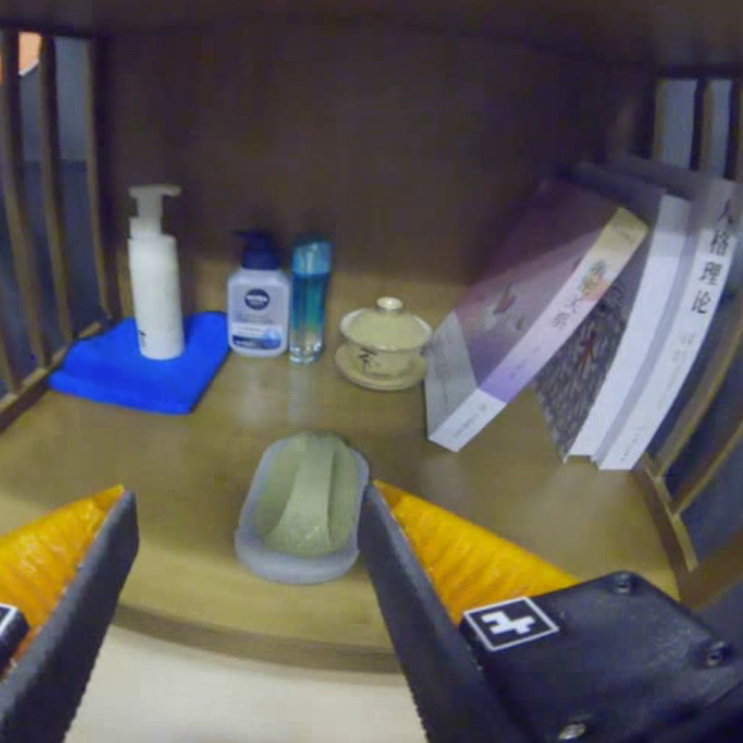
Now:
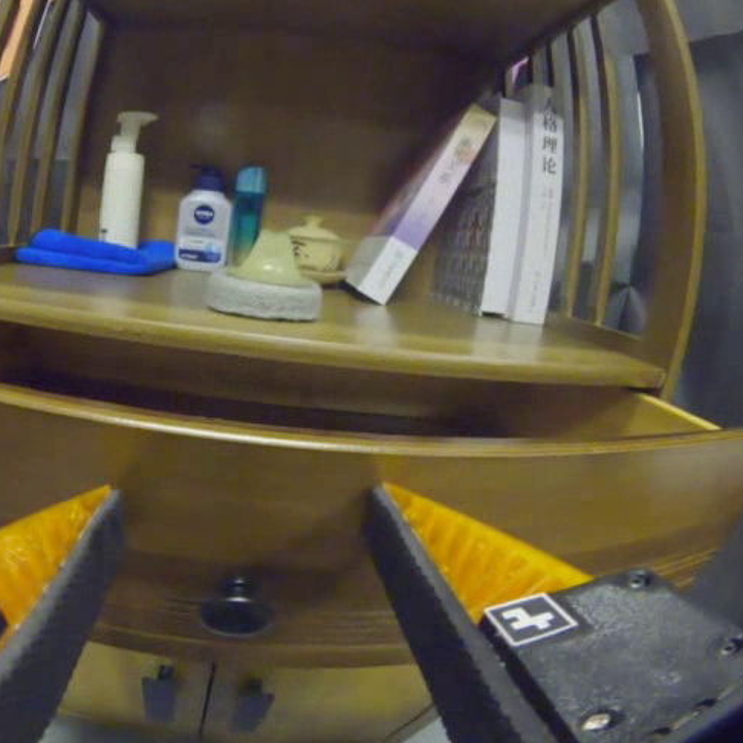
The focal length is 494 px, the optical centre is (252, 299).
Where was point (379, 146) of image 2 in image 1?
[480, 190]
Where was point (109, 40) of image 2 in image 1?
[105, 64]
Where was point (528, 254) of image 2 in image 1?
[638, 408]
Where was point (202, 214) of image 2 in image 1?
[255, 299]
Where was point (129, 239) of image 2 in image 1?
[172, 341]
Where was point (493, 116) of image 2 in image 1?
[644, 228]
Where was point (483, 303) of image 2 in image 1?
[574, 445]
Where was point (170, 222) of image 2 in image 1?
[219, 298]
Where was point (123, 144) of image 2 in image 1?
[144, 227]
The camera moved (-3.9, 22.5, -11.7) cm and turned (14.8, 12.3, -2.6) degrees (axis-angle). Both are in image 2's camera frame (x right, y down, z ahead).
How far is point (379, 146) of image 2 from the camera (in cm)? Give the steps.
In image 1: (480, 190)
Lens distortion: too large to triangulate
Depth ≈ 56.7 cm
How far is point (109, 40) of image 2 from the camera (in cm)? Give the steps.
In image 1: (105, 64)
Lens distortion: too large to triangulate
Depth ≈ 55.2 cm
